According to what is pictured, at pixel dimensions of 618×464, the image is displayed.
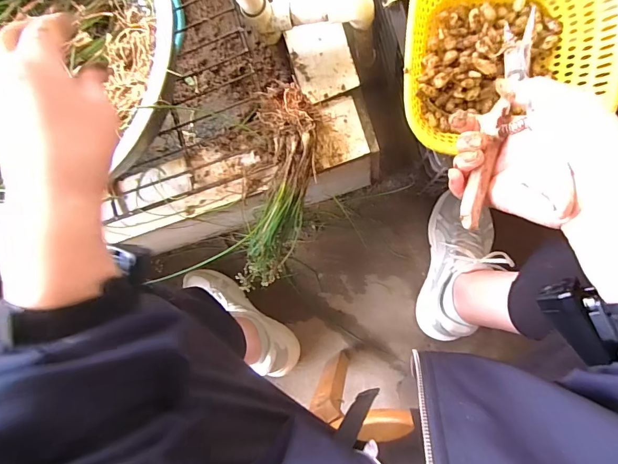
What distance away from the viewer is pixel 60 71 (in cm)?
23.6

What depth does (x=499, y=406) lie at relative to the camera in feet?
0.798

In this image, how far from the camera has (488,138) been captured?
0.310m

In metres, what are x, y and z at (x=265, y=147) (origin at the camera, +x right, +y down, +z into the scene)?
(-0.057, -0.110, 0.496)

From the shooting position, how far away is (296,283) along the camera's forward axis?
771mm

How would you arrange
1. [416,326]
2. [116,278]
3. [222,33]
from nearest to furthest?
[116,278] → [222,33] → [416,326]

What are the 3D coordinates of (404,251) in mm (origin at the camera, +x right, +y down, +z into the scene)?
(185, 38, 746)

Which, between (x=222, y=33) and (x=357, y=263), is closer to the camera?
(x=222, y=33)

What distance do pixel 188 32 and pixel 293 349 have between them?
61.1 centimetres

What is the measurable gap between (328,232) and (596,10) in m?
0.509

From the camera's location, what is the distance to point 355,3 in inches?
17.18

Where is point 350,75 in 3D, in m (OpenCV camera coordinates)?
(0.051, -0.194, 0.474)

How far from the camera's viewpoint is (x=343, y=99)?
482 mm

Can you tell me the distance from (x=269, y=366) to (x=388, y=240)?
326 mm

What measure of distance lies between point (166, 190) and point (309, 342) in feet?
1.386

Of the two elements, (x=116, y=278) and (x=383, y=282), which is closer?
(x=116, y=278)

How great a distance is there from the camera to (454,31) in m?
0.419

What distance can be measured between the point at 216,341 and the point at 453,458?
282 mm

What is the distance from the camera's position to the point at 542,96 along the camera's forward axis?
0.280 m

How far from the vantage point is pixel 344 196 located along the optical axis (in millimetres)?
766

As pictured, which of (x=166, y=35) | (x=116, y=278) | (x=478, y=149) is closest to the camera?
(x=116, y=278)

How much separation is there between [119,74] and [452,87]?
37.0cm

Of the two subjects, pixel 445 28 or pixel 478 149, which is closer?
pixel 478 149
